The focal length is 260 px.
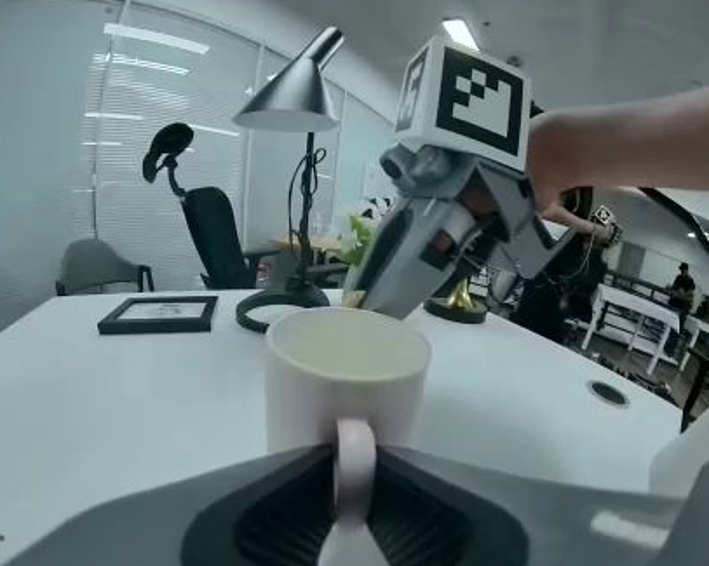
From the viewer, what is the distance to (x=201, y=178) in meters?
1.721

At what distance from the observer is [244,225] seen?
6.843ft

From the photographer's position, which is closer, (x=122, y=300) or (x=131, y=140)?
(x=122, y=300)

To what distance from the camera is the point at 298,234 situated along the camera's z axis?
1.560ft

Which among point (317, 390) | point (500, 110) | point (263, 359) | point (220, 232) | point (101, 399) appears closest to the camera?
point (317, 390)

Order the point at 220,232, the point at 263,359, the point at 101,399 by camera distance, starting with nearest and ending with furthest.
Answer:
the point at 101,399, the point at 263,359, the point at 220,232

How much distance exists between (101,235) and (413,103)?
1953 mm

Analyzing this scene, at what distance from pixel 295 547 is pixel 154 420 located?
0.527ft

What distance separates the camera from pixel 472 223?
15.9 cm

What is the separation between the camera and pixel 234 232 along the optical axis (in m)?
0.786

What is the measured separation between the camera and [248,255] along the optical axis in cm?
131.1

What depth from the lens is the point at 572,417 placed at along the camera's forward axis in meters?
0.211

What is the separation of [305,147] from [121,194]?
5.408 ft

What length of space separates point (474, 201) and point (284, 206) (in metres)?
2.426

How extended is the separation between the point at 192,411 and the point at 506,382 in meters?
0.326

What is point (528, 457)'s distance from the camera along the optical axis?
160 millimetres

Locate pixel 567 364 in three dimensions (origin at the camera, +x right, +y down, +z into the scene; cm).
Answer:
(33.3, 11.8, 33.6)

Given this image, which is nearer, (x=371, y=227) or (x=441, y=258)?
(x=441, y=258)

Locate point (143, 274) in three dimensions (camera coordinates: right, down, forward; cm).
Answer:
(-122.6, -8.0, 128.7)

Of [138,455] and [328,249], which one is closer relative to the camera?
[138,455]

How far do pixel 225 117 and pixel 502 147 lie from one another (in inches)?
89.58

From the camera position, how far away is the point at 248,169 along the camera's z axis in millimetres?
2006

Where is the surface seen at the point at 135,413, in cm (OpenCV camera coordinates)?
(-16.9, 9.7, 14.9)
